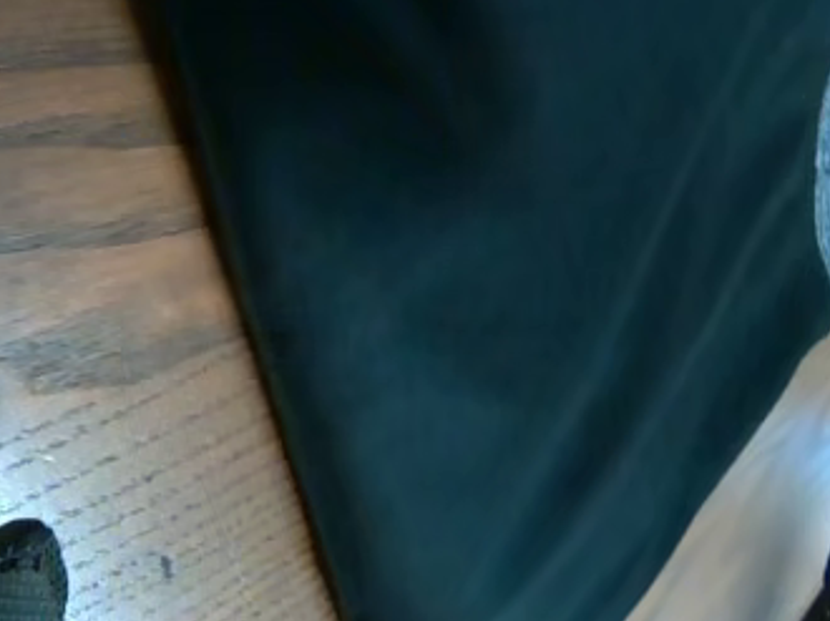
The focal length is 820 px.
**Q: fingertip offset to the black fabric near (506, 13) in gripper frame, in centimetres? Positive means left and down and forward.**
(-0.9, -5.3, 5.4)

